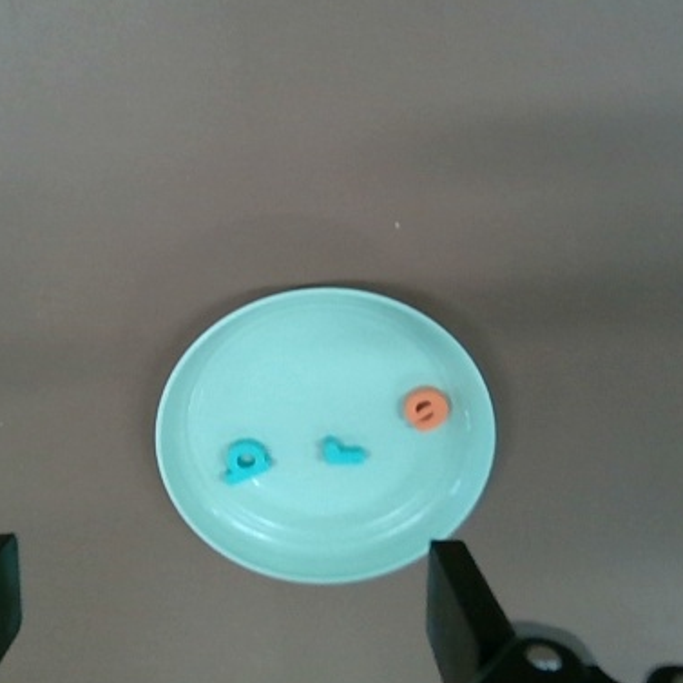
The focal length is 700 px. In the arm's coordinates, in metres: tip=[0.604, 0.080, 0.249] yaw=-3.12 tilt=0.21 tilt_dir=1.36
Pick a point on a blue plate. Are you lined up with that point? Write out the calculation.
Blue plate: pixel (294, 461)
Going straight down, the gripper lands at: (273, 266)
Offset right in the image ≈ 0.012 m
Offset up in the image ≈ -0.125 m
Image right, in the arm's axes = (cos(yaw), sin(yaw)) = (cos(-3.12), sin(-3.12)) = (-1.000, -0.022)
Image up, in the arm's axes = (-sin(yaw), cos(yaw)) = (0.022, -1.000)
Move = offset right · image right + offset up · image up = 0.012 · (-1.000, -0.022) + (-0.125) · (0.022, -1.000) = (-0.015, 0.125) m
Target = tip + move = (0.604, 0.080) + (-0.015, 0.125) = (0.589, 0.205) m
Length of the move = √((-0.015)² + 0.125²) = 0.126 m
Lined up (within 0.02 m)? 0.126 ≥ 0.02, so no
